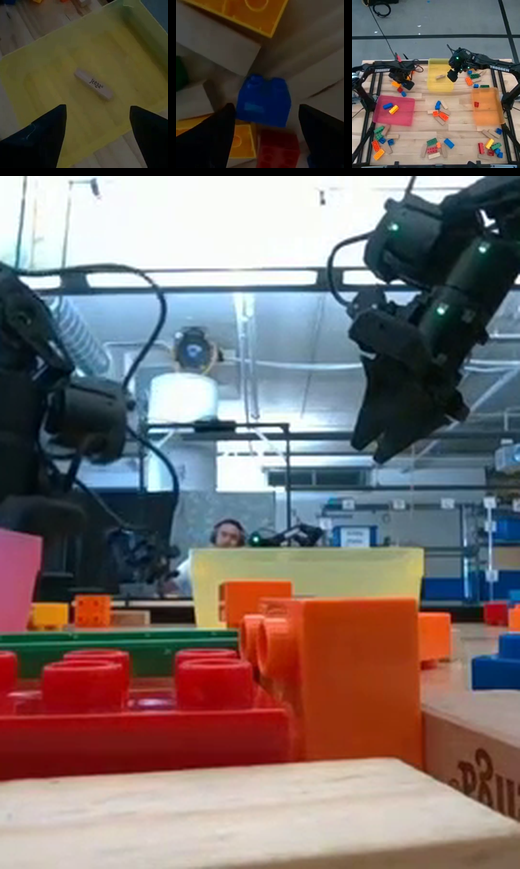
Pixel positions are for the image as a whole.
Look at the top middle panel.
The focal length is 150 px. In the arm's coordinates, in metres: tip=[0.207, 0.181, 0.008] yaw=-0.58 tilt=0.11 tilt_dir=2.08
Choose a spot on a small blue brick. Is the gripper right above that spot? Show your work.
Small blue brick: pixel (263, 100)
Where the gripper would land: (269, 111)
Error right in the picture ≈ -0.003 m
Error up in the picture ≈ 0.016 m
Picture right, in the arm's axes = (cos(yaw), sin(yaw)) = (cos(-0.58), sin(-0.58)) = (0.836, -0.548)
Picture up, in the arm's axes = (-sin(yaw), cos(yaw)) = (0.548, 0.836)
Move = error right * picture right + error up * picture up = -0.003 * (0.836, -0.548) + 0.016 * (0.548, 0.836) = (0.006, 0.015) m
Goal = tip + move = (0.207, 0.181) + (0.006, 0.015) = (0.213, 0.196) m
Distance to move = sqrt(0.006^2 + 0.015^2) = 0.016 m
Lined up (within 0.02 m)? 0.016 < 0.02, so yes
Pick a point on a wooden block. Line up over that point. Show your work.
Wooden block: pixel (199, 42)
Where the gripper would land: (269, 111)
Error right in the picture ≈ -0.046 m
Error up in the picture ≈ 0.049 m
Picture right, in the arm's axes = (cos(yaw), sin(yaw)) = (cos(-0.58), sin(-0.58)) = (0.836, -0.548)
Picture up, in the arm's axes = (-sin(yaw), cos(yaw)) = (0.548, 0.836)
Move = error right * picture right + error up * picture up = -0.046 * (0.836, -0.548) + 0.049 * (0.548, 0.836) = (-0.012, 0.066) m
Goal = tip + move = (0.207, 0.181) + (-0.012, 0.066) = (0.195, 0.247) m
Distance to move = sqrt((-0.012)^2 + 0.066^2) = 0.067 m
Lined up already (within 0.02 m)? 0.067 >= 0.02, so no
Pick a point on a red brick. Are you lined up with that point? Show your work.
Red brick: pixel (276, 147)
Where the gripper would land: (269, 111)
Error right in the picture ≈ 0.006 m
Error up in the picture ≈ -0.031 m
Picture right, in the arm's axes = (cos(yaw), sin(yaw)) = (cos(-0.58), sin(-0.58)) = (0.836, -0.548)
Picture up, in the arm's axes = (-sin(yaw), cos(yaw)) = (0.548, 0.836)
Move = error right * picture right + error up * picture up = 0.006 * (0.836, -0.548) + (-0.031) * (0.548, 0.836) = (-0.012, -0.029) m
Goal = tip + move = (0.207, 0.181) + (-0.012, -0.029) = (0.195, 0.152) m
Distance to move = sqrt((-0.012)^2 + (-0.029)^2) = 0.031 m
Lined up (within 0.02 m)? 0.031 >= 0.02, so no
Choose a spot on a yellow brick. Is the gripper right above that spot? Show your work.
Yellow brick: pixel (241, 11)
Where the gripper would land: (269, 111)
Error right in the picture ≈ -0.016 m
Error up in the picture ≈ 0.065 m
Picture right, in the arm's axes = (cos(yaw), sin(yaw)) = (cos(-0.58), sin(-0.58)) = (0.836, -0.548)
Picture up, in the arm's axes = (-sin(yaw), cos(yaw)) = (0.548, 0.836)
Move = error right * picture right + error up * picture up = -0.016 * (0.836, -0.548) + 0.065 * (0.548, 0.836) = (0.022, 0.063) m
Goal = tip + move = (0.207, 0.181) + (0.022, 0.063) = (0.229, 0.244) m
Distance to move = sqrt(0.022^2 + 0.063^2) = 0.067 m
Lined up (within 0.02 m)? 0.067 >= 0.02, so no
